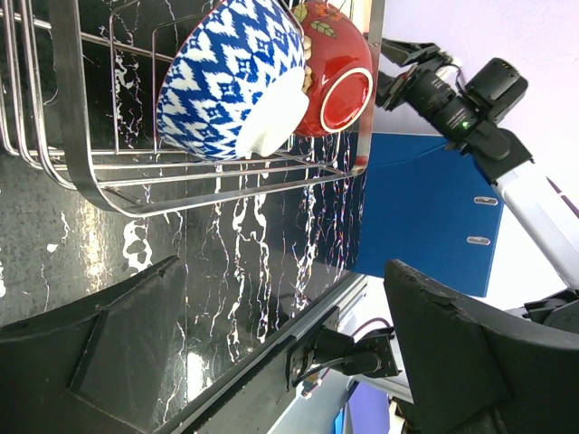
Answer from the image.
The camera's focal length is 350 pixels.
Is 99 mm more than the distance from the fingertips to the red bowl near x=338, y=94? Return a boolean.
False
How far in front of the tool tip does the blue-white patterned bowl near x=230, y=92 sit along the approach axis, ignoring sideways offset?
9.2 cm
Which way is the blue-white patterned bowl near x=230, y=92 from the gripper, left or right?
Left
